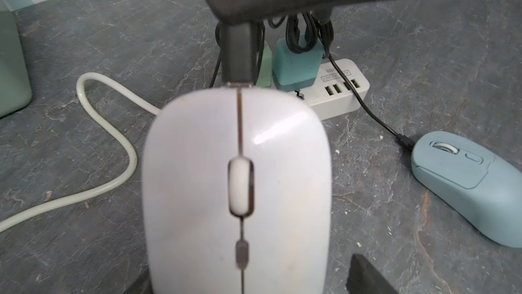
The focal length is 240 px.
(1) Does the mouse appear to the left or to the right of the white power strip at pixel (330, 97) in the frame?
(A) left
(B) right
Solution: B
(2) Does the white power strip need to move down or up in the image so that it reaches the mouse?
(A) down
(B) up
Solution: A
